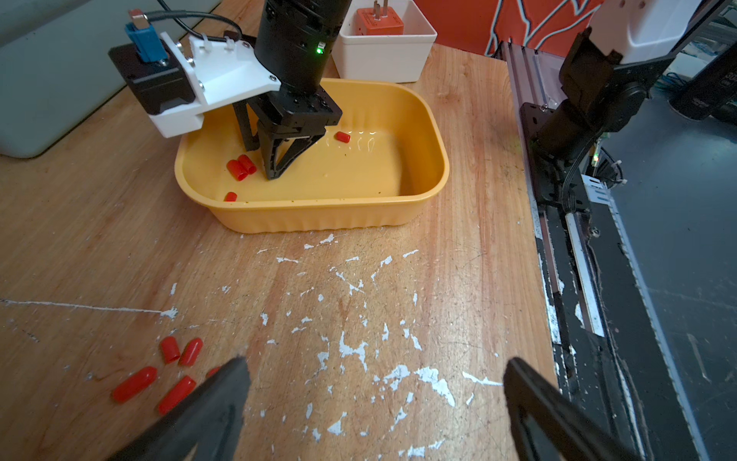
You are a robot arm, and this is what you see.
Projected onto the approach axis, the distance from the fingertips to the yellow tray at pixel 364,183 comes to 24 cm.
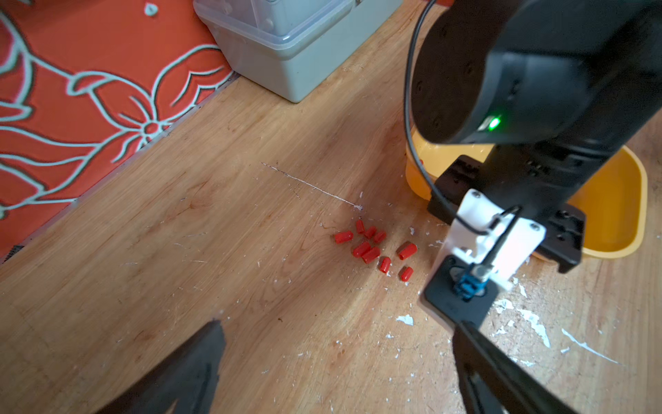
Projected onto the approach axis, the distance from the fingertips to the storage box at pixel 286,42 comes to 32 cm.
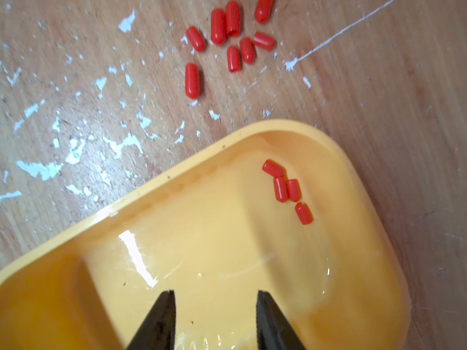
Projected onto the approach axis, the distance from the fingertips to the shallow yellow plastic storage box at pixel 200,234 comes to 9 cm.
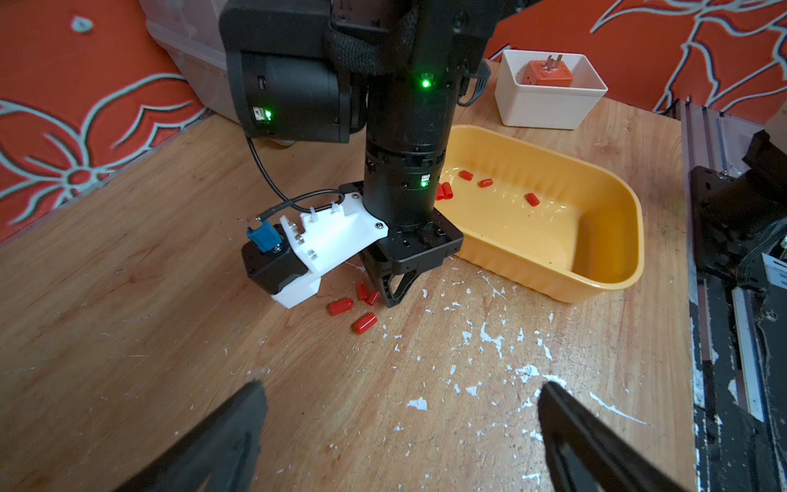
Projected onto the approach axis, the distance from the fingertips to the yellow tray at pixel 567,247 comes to 24 cm.
